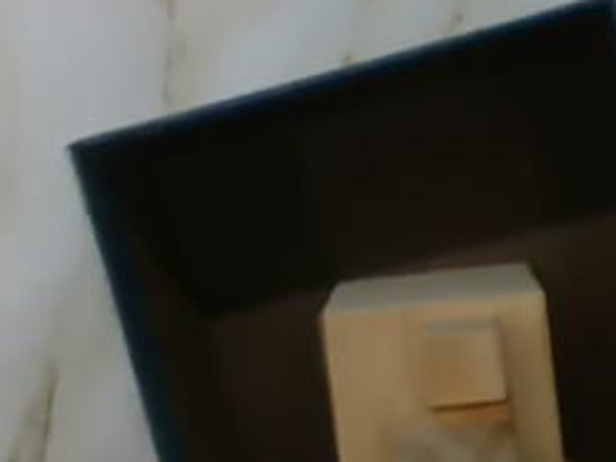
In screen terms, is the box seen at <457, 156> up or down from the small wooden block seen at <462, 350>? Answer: Up
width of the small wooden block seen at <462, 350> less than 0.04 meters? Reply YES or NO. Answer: YES
